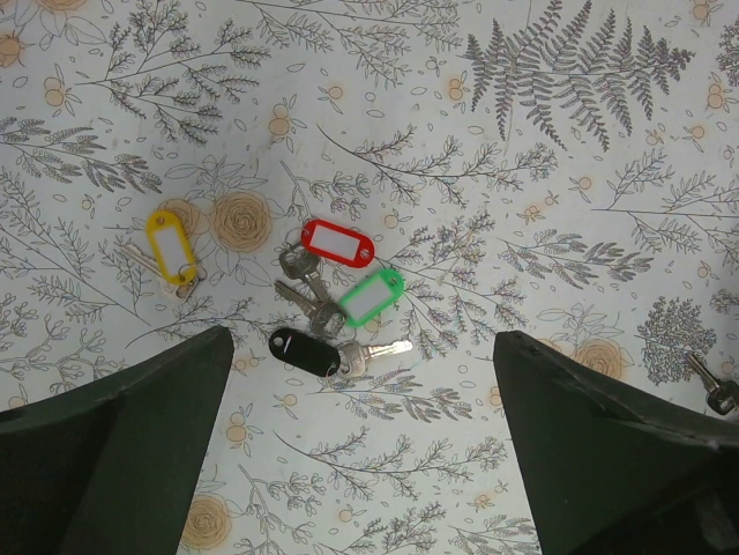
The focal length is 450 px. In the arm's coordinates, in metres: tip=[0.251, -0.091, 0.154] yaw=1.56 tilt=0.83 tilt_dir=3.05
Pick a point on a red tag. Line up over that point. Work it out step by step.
Red tag: at (331, 242)
Going straight down, the gripper lands at: (345, 300)
Offset right in the picture ≈ -0.008 m
Offset up in the picture ≈ 0.038 m
Picture right, in the arm's axes = (cos(yaw), sin(yaw)) = (cos(1.56), sin(1.56)) = (0.011, 1.000)
Picture up, in the arm's axes = (-sin(yaw), cos(yaw)) = (-1.000, 0.011)
Move = offset right × picture right + offset up × picture up = -0.008 × (0.011, 1.000) + 0.038 × (-1.000, 0.011) = (-0.038, -0.008) m
Goal = tip + move = (0.251, -0.091) + (-0.038, -0.008) = (0.213, -0.099) m
Length of the move = √((-0.038)² + (-0.008)²) = 0.039 m
Lined up before the move (within 0.02 m)? 0.039 ≥ 0.02, so no
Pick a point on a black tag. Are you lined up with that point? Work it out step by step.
Black tag: at (293, 347)
Going straight down, the gripper lands at: (345, 300)
Offset right in the picture ≈ -0.034 m
Offset up in the picture ≈ -0.030 m
Picture right, in the arm's axes = (cos(yaw), sin(yaw)) = (cos(1.56), sin(1.56)) = (0.011, 1.000)
Picture up, in the arm's axes = (-sin(yaw), cos(yaw)) = (-1.000, 0.011)
Move = offset right × picture right + offset up × picture up = -0.034 × (0.011, 1.000) + (-0.030) × (-1.000, 0.011) = (0.030, -0.034) m
Goal = tip + move = (0.251, -0.091) + (0.030, -0.034) = (0.281, -0.125) m
Length of the move = √(0.030² + (-0.034)²) = 0.045 m
Lined up (within 0.02 m)? 0.045 ≥ 0.02, so no
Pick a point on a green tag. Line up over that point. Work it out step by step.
Green tag: at (381, 289)
Going straight down, the gripper lands at: (345, 300)
Offset right in the picture ≈ 0.023 m
Offset up in the picture ≈ 0.007 m
Picture right, in the arm's axes = (cos(yaw), sin(yaw)) = (cos(1.56), sin(1.56)) = (0.011, 1.000)
Picture up, in the arm's axes = (-sin(yaw), cos(yaw)) = (-1.000, 0.011)
Move = offset right × picture right + offset up × picture up = 0.023 × (0.011, 1.000) + 0.007 × (-1.000, 0.011) = (-0.007, 0.023) m
Goal = tip + move = (0.251, -0.091) + (-0.007, 0.023) = (0.244, -0.068) m
Length of the move = √((-0.007)² + 0.023²) = 0.024 m
Lined up before the move (within 0.02 m)? 0.024 ≥ 0.02, so no
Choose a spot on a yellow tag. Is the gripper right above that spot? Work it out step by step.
Yellow tag: at (168, 239)
Going straight down, the gripper lands at: (345, 300)
Offset right in the picture ≈ -0.112 m
Offset up in the picture ≈ 0.040 m
Picture right, in the arm's axes = (cos(yaw), sin(yaw)) = (cos(1.56), sin(1.56)) = (0.011, 1.000)
Picture up, in the arm's axes = (-sin(yaw), cos(yaw)) = (-1.000, 0.011)
Move = offset right × picture right + offset up × picture up = -0.112 × (0.011, 1.000) + 0.040 × (-1.000, 0.011) = (-0.041, -0.112) m
Goal = tip + move = (0.251, -0.091) + (-0.041, -0.112) = (0.210, -0.203) m
Length of the move = √((-0.041)² + (-0.112)²) = 0.119 m
Lined up (within 0.02 m)? 0.119 ≥ 0.02, so no
